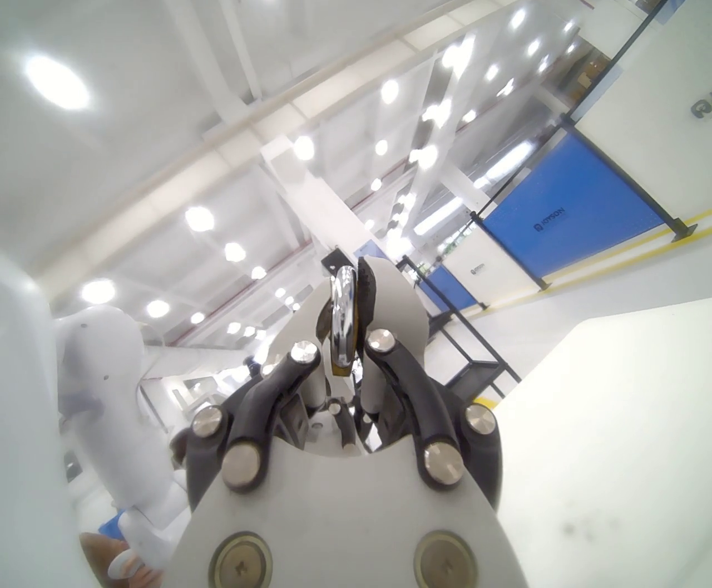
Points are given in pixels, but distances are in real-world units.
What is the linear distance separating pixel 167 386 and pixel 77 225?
377.7 centimetres

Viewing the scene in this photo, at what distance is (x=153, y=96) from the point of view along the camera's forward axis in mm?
2179

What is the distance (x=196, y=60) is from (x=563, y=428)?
3138 millimetres

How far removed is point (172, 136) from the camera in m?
2.550

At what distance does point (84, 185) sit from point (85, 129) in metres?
0.562

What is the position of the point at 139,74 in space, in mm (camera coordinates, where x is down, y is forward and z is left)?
(-1663, 1981, 1697)

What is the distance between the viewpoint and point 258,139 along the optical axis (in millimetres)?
2820

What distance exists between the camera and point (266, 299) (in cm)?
590.6

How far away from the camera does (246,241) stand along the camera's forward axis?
441.9 cm

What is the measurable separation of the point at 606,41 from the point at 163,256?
22.429 ft

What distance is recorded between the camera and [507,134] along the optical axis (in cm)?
529.9

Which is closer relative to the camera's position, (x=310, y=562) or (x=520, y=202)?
(x=310, y=562)

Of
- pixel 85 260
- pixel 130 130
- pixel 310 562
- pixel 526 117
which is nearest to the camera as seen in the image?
pixel 310 562

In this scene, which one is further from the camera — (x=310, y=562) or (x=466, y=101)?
(x=466, y=101)

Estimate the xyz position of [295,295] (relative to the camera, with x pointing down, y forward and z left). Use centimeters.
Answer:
(29.2, 608.7, 128.4)

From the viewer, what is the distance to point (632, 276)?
1.800m

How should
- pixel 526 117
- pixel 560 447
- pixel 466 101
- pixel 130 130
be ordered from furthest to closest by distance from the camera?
pixel 526 117
pixel 466 101
pixel 130 130
pixel 560 447

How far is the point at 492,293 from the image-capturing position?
12.795ft

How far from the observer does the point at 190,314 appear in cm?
486.2

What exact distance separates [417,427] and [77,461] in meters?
5.845

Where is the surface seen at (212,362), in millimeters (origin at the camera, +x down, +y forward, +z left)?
(1714, 5648, 2980)

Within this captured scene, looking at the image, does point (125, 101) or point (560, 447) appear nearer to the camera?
point (560, 447)

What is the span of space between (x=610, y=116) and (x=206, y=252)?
15.071ft
